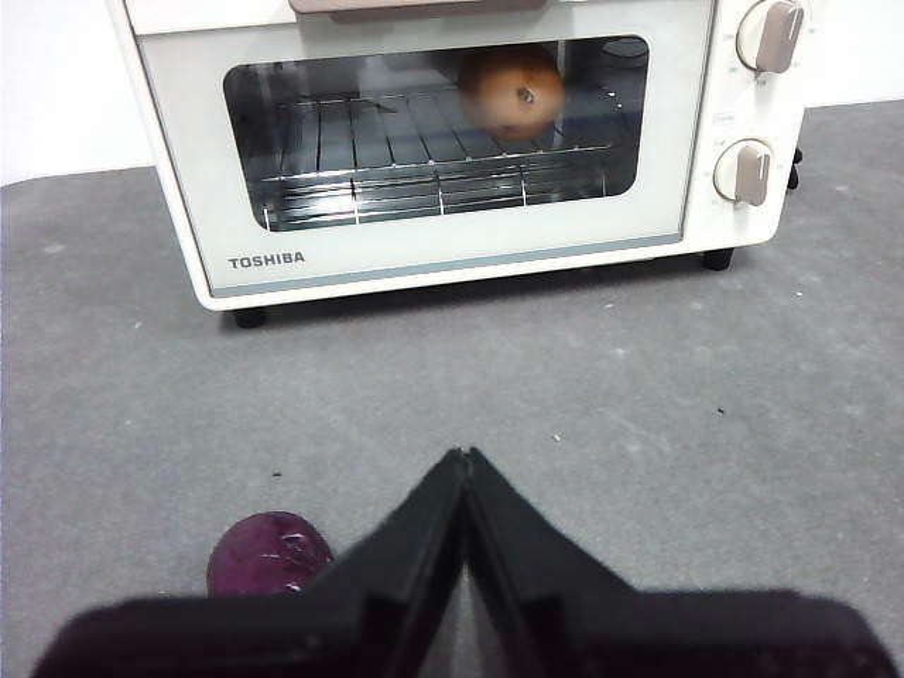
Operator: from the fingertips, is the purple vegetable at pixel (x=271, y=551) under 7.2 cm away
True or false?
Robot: false
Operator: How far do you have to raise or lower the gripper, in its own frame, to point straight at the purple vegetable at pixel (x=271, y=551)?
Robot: down 6.8 cm
